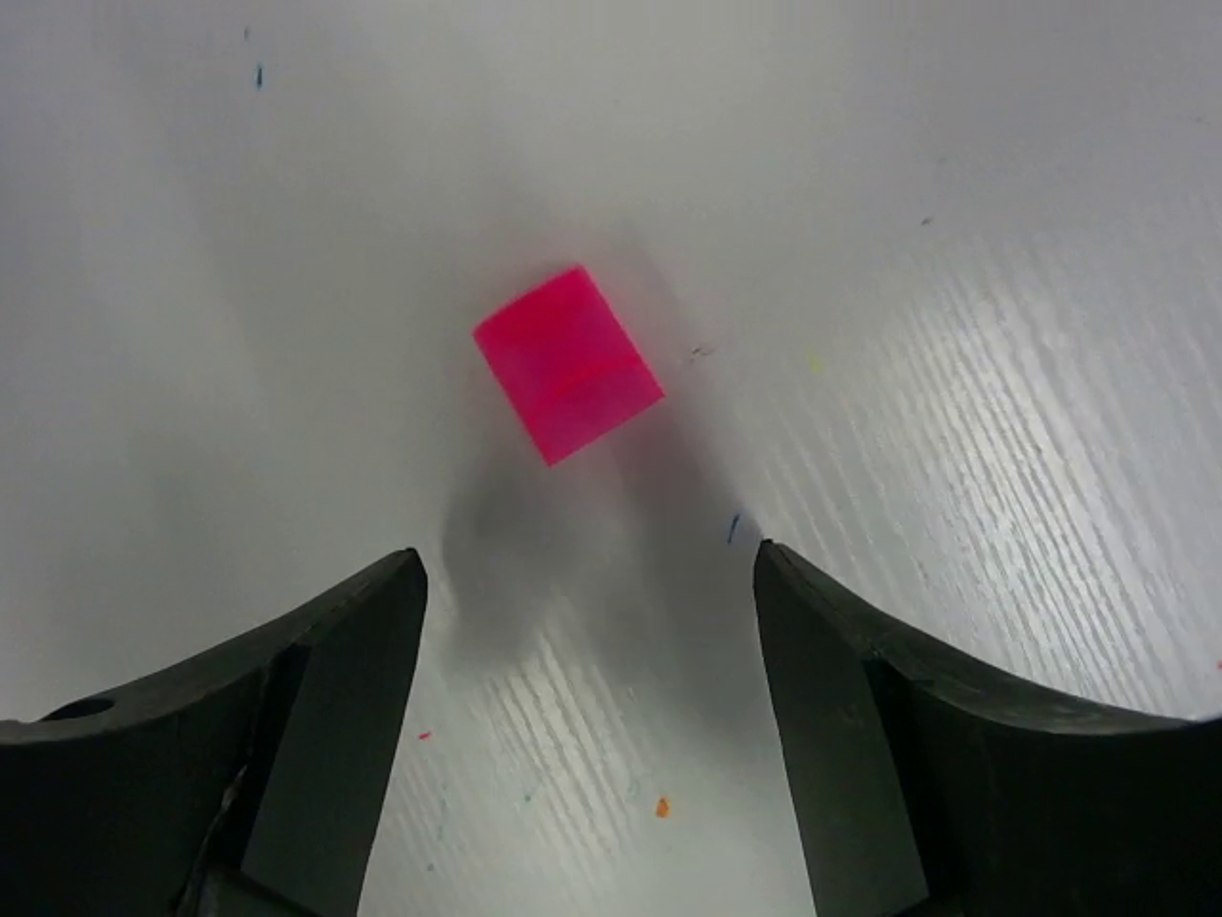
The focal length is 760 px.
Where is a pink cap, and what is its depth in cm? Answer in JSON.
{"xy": [566, 363], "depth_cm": 14.4}
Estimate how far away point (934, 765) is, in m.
0.07
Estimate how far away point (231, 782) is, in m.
0.07
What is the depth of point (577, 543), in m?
0.16
